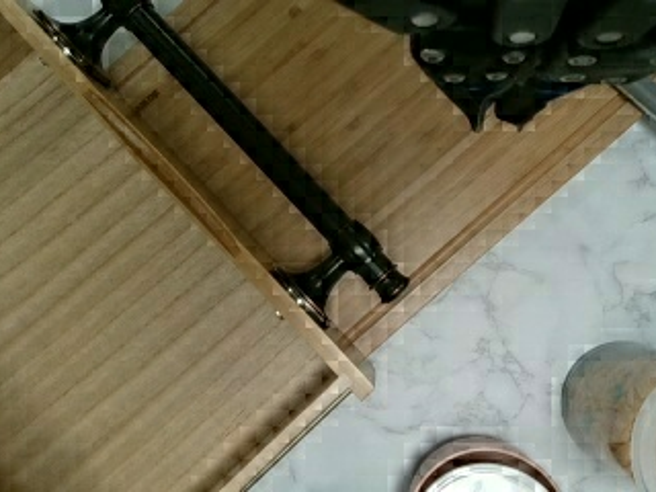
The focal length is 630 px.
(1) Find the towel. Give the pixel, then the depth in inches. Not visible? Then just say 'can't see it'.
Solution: can't see it
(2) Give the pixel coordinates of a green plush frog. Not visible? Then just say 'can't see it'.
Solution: can't see it
